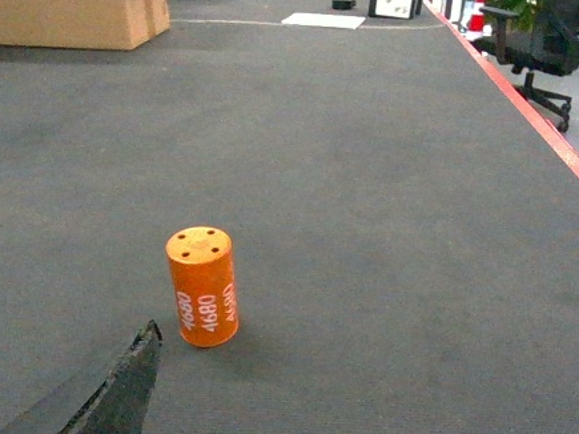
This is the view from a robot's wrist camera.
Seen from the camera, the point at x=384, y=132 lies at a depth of 79.6 cm.
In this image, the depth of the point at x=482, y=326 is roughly 42.3 cm.
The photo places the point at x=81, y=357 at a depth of 39.7 cm.
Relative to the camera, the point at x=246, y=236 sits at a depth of 53.8 cm.
